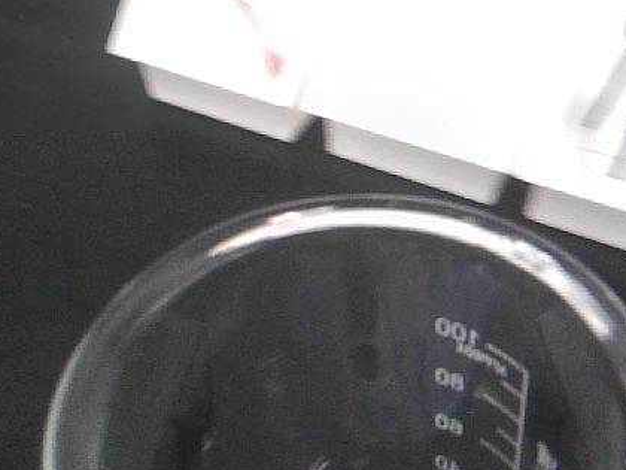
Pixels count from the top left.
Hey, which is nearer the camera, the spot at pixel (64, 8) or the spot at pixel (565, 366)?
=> The spot at pixel (565, 366).
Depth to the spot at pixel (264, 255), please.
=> About 101 mm.
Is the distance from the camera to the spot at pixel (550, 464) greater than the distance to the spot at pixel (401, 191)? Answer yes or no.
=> No.
